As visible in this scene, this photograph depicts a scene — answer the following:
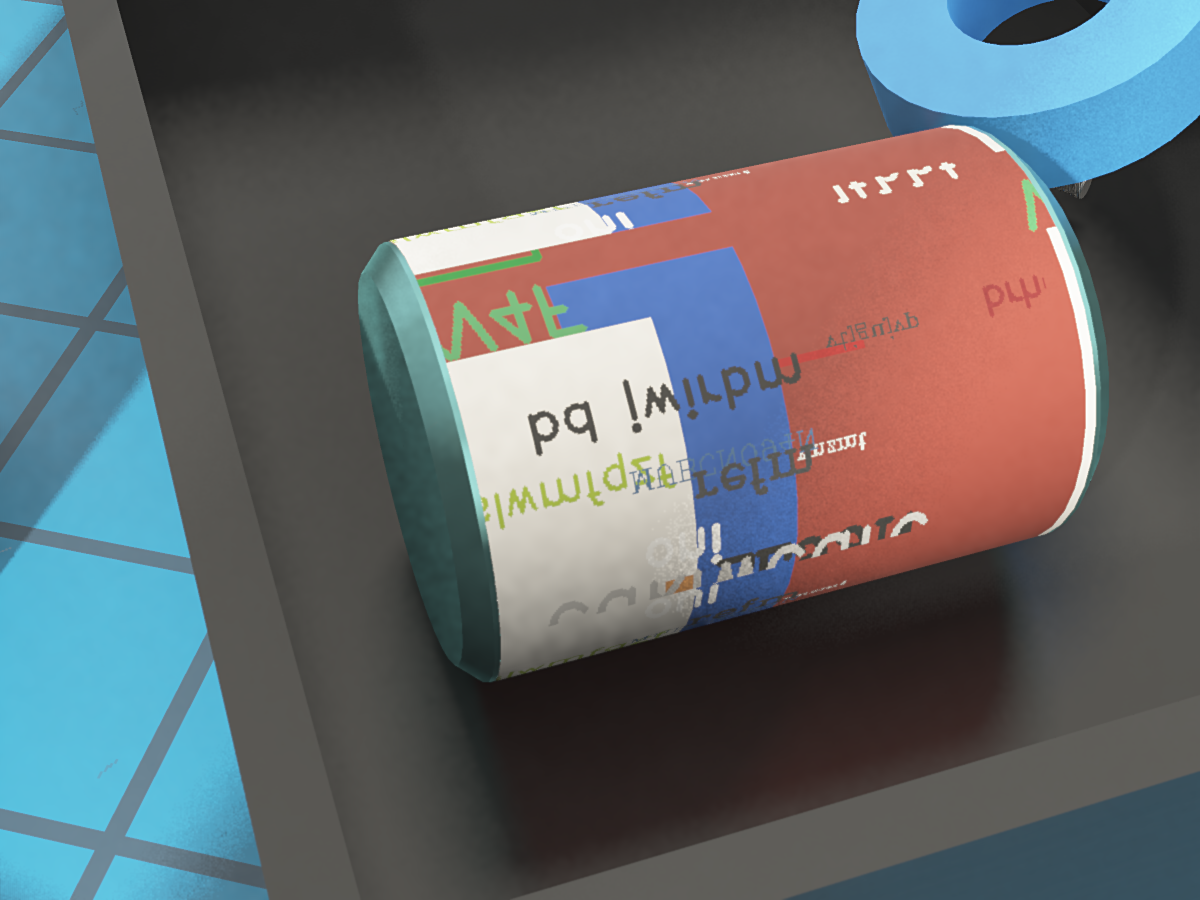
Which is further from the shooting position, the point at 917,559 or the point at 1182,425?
the point at 1182,425

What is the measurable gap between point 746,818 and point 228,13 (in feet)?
0.89

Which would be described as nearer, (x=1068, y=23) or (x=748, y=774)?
(x=748, y=774)

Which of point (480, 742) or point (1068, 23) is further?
point (1068, 23)

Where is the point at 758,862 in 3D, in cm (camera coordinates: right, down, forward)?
(1.8, 4.6, 19.8)

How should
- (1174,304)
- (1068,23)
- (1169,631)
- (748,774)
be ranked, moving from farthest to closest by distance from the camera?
(1068,23)
(1174,304)
(1169,631)
(748,774)

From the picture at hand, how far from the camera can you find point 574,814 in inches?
11.27

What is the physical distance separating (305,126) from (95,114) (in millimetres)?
124

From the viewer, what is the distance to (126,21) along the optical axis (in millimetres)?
454

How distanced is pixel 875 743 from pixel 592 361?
0.09m

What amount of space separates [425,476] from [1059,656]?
11.9cm

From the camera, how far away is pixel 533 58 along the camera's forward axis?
0.44 metres

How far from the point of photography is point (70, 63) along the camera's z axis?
446 mm

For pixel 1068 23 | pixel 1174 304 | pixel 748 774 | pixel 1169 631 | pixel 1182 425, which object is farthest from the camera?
pixel 1068 23

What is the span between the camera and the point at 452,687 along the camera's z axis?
30.4 centimetres

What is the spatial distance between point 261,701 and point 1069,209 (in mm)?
251

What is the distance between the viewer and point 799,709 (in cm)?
30.1

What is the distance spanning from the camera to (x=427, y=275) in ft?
0.88

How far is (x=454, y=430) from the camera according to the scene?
255mm

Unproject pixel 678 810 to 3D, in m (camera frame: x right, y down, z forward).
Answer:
(0.013, 0.059, 0.287)

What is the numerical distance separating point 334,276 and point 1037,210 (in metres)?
0.16

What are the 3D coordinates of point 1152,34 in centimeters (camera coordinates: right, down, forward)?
(9.5, -7.1, 30.2)

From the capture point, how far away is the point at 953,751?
29.5cm
